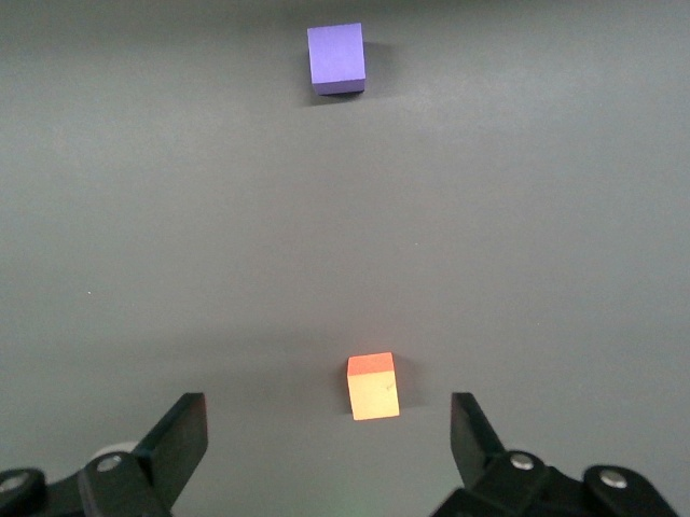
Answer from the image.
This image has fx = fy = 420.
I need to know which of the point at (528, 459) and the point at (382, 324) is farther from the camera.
point at (382, 324)

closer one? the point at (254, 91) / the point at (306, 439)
point at (254, 91)

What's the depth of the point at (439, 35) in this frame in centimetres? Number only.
51.5

